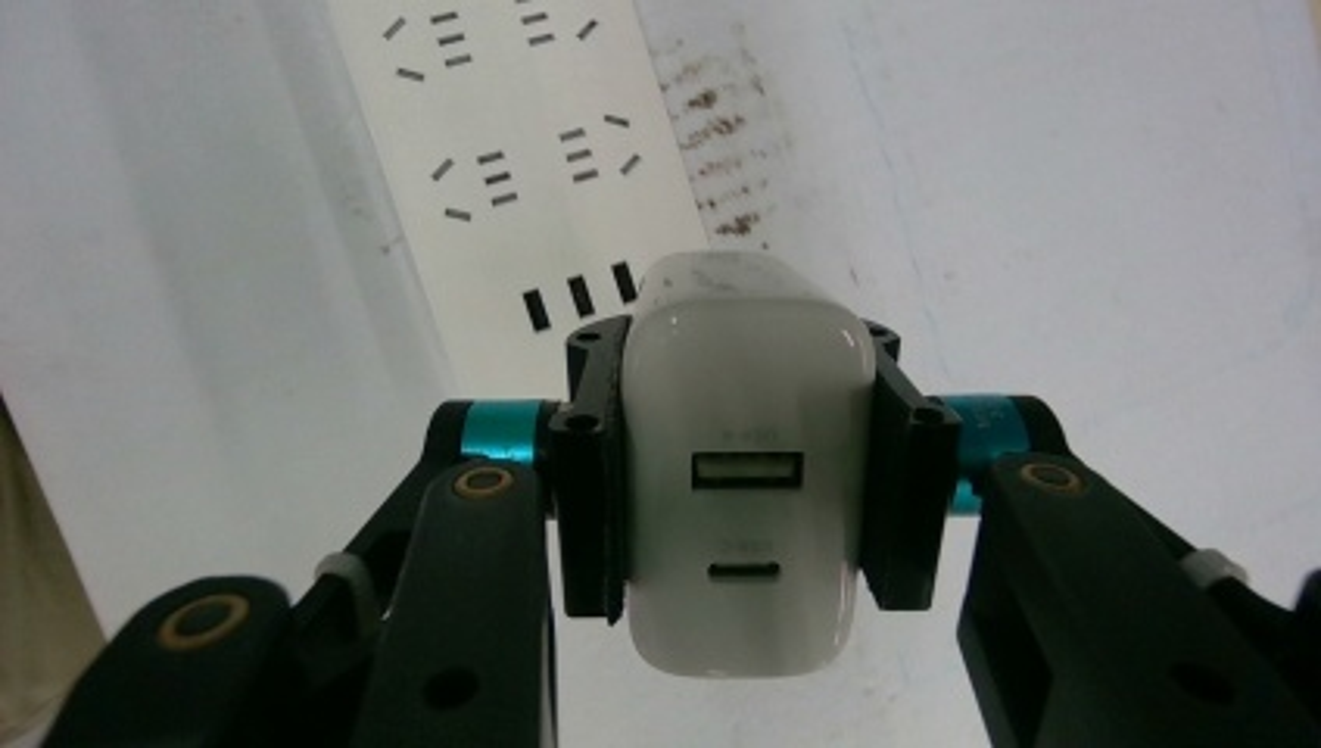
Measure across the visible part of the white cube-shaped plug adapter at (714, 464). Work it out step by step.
Real size ≈ 3.1 cm
Edges: (627, 464), (864, 464)
Size in the image = 864 − 627 = 237 px
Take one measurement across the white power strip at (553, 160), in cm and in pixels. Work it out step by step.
Real size ≈ 8.4 cm
Edges: (400, 211), (669, 123)
Size in the image = √((669 − 400)² + (211 − 123)²) = 283 px
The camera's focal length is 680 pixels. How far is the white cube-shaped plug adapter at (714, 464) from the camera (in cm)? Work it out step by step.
Distance from the camera = focal length × real size ÷ size in the image = 680 × 3.1 ÷ 237 = 8.9 cm
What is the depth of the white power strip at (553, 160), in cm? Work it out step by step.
Distance from the camera = focal length × real size ÷ size in the image = 680 × 8.4 ÷ 283 = 20.2 cm
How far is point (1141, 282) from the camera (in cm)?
27.0
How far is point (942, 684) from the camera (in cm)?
26.3
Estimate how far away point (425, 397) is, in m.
0.23
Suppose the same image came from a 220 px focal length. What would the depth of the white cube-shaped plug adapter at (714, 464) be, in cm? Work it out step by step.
Distance from the camera = focal length × real size ÷ size in the image = 220 × 3.1 ÷ 237 = 2.9 cm
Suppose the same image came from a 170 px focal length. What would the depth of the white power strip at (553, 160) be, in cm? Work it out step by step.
Distance from the camera = focal length × real size ÷ size in the image = 170 × 8.4 ÷ 283 = 5.0 cm
